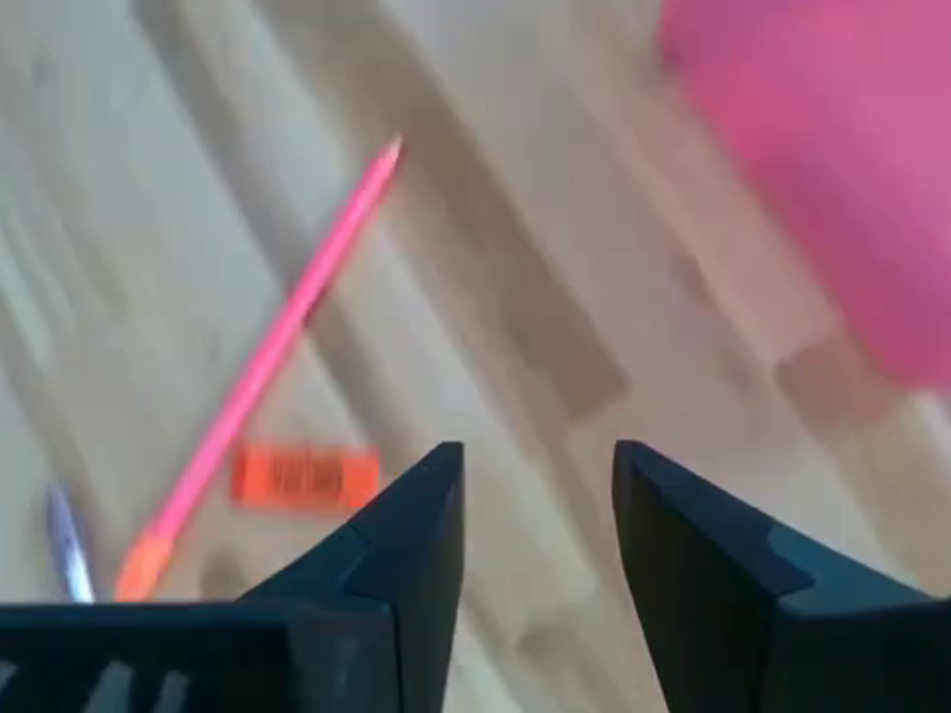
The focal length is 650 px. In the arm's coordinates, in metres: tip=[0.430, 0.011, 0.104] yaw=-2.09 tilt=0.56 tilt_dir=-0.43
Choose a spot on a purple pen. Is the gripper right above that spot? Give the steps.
Purple pen: pixel (62, 523)
Going straight down, the gripper lands at: (534, 475)
Error right in the picture ≈ -0.161 m
Error up in the picture ≈ -0.017 m
Picture right, in the arm's axes = (cos(yaw), sin(yaw)) = (cos(-2.09), sin(-2.09)) = (-0.496, -0.868)
Picture up, in the arm's axes = (-sin(yaw), cos(yaw)) = (0.868, -0.496)
Move = error right · picture right + error up · picture up = -0.161 · (-0.496, -0.868) + (-0.017) · (0.868, -0.496) = (0.065, 0.148) m
Goal = tip + move = (0.430, 0.011) + (0.065, 0.148) = (0.495, 0.159) m
Length of the move = √(0.065² + 0.148²) = 0.162 m
Lined up (within 0.02 m)? 0.162 ≥ 0.02, so no
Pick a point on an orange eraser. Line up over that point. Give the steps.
Orange eraser: pixel (290, 476)
Going straight down, the gripper lands at: (534, 475)
Error right in the picture ≈ -0.081 m
Error up in the picture ≈ -0.001 m
Picture right, in the arm's axes = (cos(yaw), sin(yaw)) = (cos(-2.09), sin(-2.09)) = (-0.496, -0.868)
Picture up, in the arm's axes = (-sin(yaw), cos(yaw)) = (0.868, -0.496)
Move = error right · picture right + error up · picture up = -0.081 · (-0.496, -0.868) + (-0.001) · (0.868, -0.496) = (0.039, 0.071) m
Goal = tip + move = (0.430, 0.011) + (0.039, 0.071) = (0.469, 0.082) m
Length of the move = √(0.039² + 0.071²) = 0.081 m
Lined up before moving (within 0.02 m)? 0.081 ≥ 0.02, so no
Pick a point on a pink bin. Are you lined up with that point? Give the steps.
Pink bin: pixel (906, 111)
Going straight down, the gripper lands at: (534, 475)
Error right in the picture ≈ 0.142 m
Error up in the picture ≈ 0.136 m
Picture right, in the arm's axes = (cos(yaw), sin(yaw)) = (cos(-2.09), sin(-2.09)) = (-0.496, -0.868)
Picture up, in the arm's axes = (-sin(yaw), cos(yaw)) = (0.868, -0.496)
Move = error right · picture right + error up · picture up = 0.142 · (-0.496, -0.868) + 0.136 · (0.868, -0.496) = (0.048, -0.191) m
Goal = tip + move = (0.430, 0.011) + (0.048, -0.191) = (0.478, -0.180) m
Length of the move = √(0.048² + (-0.191)²) = 0.197 m
Lined up (within 0.02 m)? 0.197 ≥ 0.02, so no
